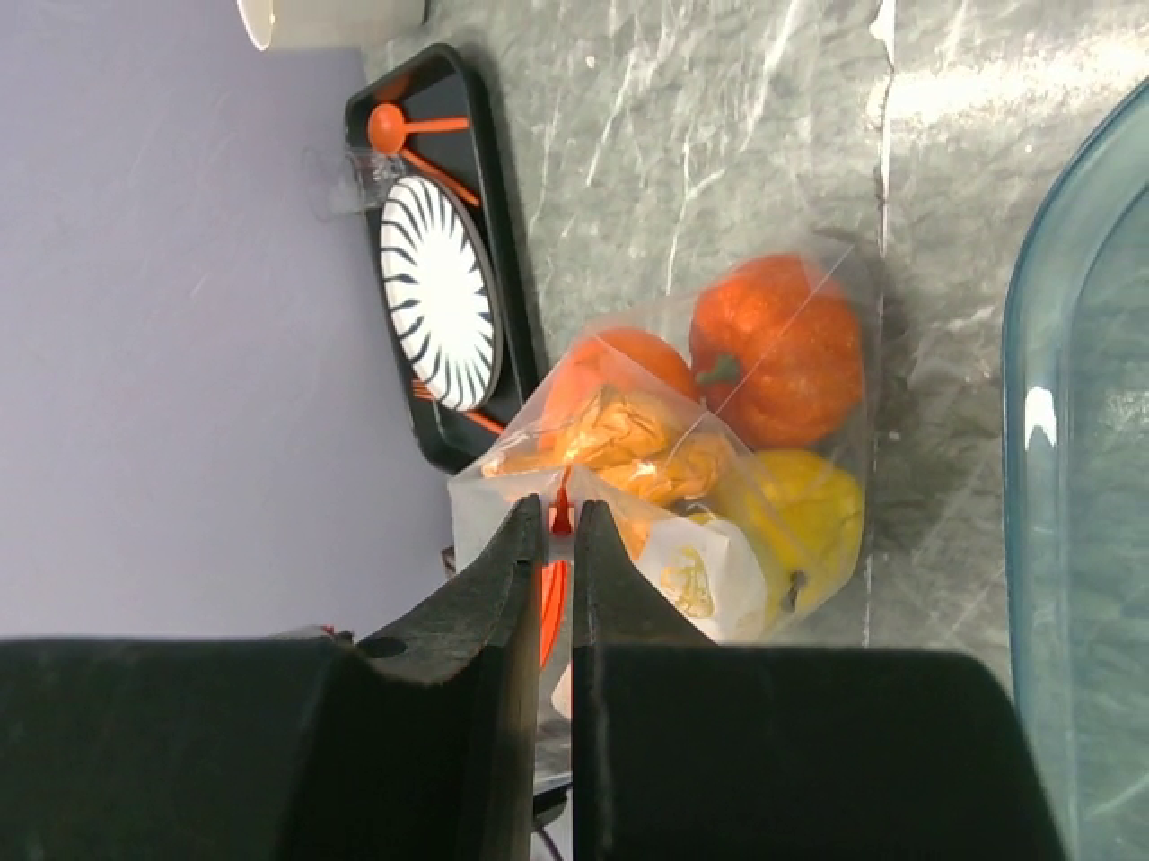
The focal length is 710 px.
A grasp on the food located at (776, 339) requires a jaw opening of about 6.7cm.
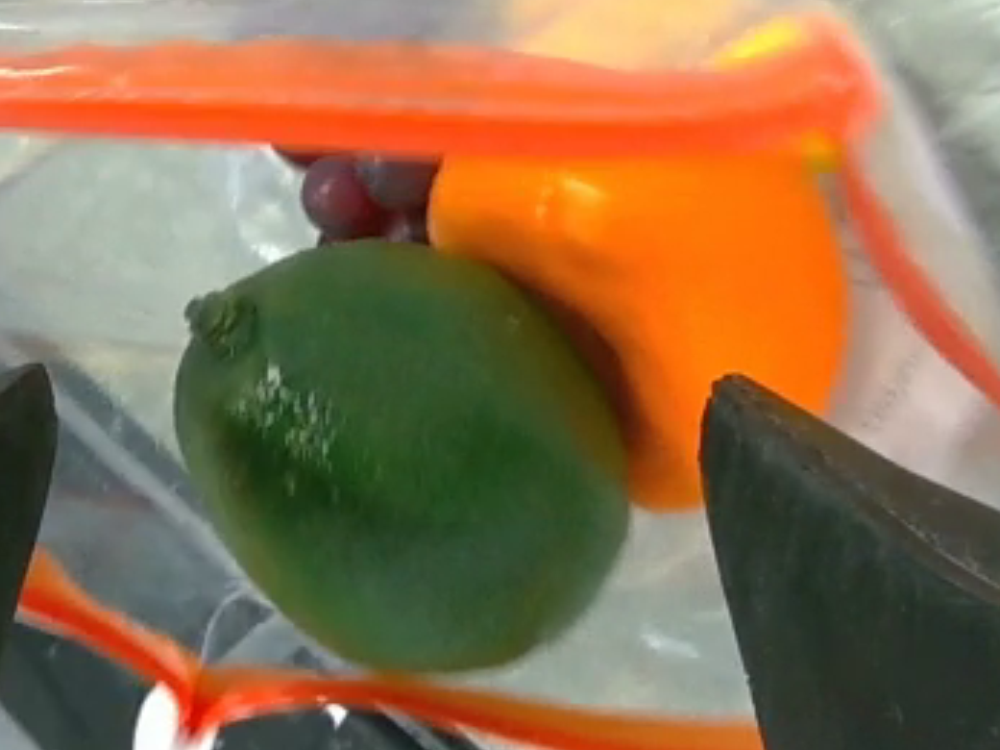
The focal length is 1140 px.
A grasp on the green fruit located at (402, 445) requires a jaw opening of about 6.2cm.
